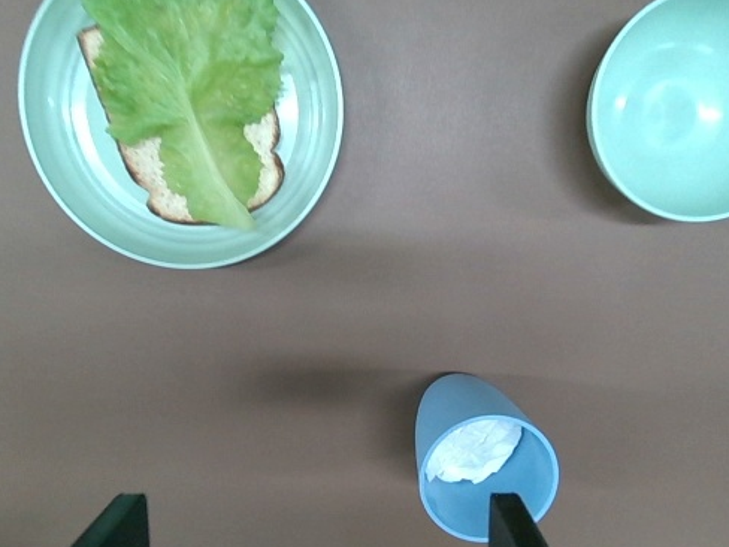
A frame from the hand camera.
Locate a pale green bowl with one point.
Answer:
<705, 100>
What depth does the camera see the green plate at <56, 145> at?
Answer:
about 36.6 cm
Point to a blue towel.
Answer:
not in this picture
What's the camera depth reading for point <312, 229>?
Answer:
about 39.9 cm
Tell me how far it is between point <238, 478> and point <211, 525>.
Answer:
about 4.5 cm
